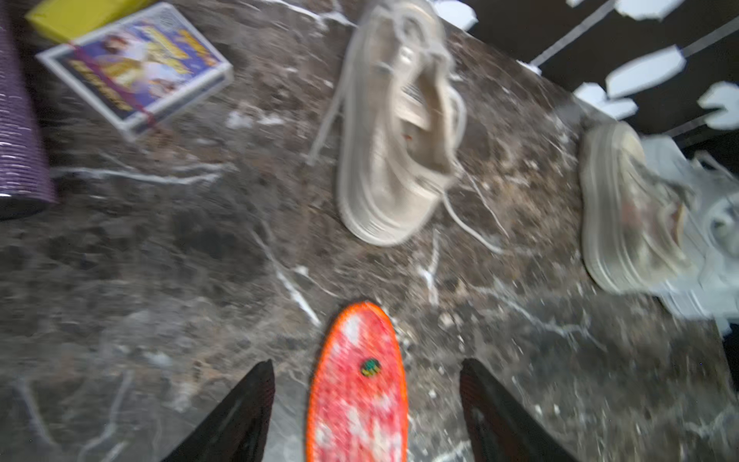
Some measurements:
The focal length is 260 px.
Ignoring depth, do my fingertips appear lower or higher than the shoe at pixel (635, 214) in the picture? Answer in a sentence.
The fingertips are lower in the picture.
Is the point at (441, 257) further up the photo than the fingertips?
Yes.
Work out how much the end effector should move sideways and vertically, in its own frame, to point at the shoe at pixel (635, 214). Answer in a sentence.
It's 34.2 cm to the right and 4.9 cm down in the gripper's frame.
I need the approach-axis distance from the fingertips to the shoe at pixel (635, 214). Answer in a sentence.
The along-axis distance from the fingertips to the shoe at pixel (635, 214) works out to 23.2 cm.
